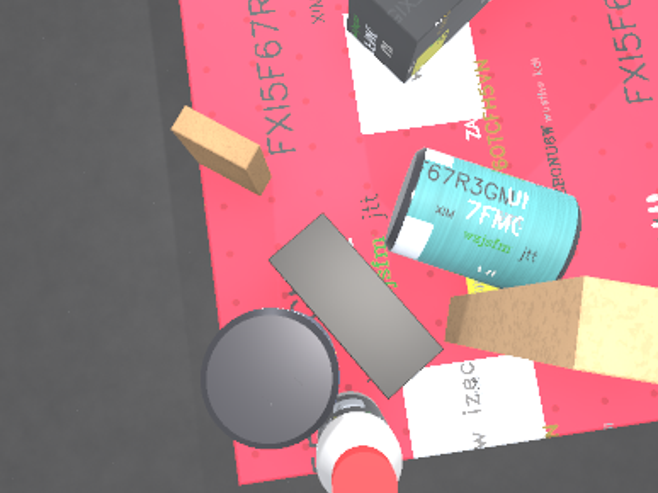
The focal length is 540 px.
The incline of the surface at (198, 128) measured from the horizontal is 0 deg.
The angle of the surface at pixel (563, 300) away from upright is 0 deg.
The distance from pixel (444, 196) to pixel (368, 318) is 8.8 cm.
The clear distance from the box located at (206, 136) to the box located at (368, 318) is 5.1 cm.
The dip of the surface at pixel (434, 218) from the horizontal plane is 23 deg.
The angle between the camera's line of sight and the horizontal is 83 deg.
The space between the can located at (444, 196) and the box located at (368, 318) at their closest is 2.1 cm.
